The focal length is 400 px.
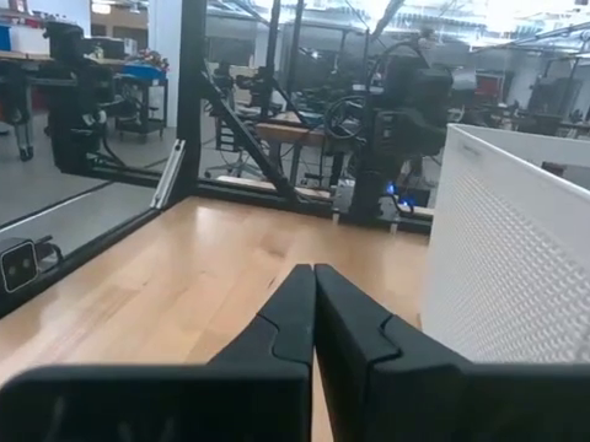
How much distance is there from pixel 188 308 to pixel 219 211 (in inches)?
12.81

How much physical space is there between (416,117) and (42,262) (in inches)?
19.72

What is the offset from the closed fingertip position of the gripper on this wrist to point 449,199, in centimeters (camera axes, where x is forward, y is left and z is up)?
(26.4, -13.7, 3.8)

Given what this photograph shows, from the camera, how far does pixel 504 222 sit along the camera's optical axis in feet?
0.714

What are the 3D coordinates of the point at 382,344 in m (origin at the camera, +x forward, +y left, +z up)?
(0.065, -0.014, -0.020)

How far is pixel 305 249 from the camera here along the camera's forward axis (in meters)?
0.614

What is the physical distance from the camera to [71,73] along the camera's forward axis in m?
0.638

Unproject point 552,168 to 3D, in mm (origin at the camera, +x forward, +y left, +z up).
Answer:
(432, -273, 56)

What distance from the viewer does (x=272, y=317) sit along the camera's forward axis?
7.3cm

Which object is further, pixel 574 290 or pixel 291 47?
pixel 291 47

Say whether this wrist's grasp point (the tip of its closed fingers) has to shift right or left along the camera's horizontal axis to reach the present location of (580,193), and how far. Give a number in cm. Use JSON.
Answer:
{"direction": "right", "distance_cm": 10.0}

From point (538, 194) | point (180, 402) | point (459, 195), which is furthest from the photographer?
point (459, 195)

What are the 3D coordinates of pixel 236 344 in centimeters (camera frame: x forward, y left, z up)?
(6.4, 0.9, -2.0)

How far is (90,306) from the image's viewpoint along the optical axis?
1.319 feet

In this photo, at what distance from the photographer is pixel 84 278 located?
45.1cm

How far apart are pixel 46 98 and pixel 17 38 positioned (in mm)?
2993

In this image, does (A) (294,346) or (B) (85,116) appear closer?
(A) (294,346)

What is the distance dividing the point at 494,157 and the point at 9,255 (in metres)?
0.427

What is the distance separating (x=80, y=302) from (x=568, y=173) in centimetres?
53.3

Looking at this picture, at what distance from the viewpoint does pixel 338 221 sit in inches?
29.91

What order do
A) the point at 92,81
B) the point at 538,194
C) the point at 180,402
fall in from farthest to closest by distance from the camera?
the point at 92,81, the point at 538,194, the point at 180,402

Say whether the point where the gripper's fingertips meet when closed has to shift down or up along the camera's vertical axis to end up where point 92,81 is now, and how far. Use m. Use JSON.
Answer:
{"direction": "up", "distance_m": 0.256}

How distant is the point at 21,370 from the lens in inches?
12.62

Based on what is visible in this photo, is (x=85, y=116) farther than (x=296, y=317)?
Yes

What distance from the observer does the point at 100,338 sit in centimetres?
35.8

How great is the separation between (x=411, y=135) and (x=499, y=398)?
1.823 feet

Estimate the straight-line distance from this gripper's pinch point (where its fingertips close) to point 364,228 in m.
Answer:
0.646
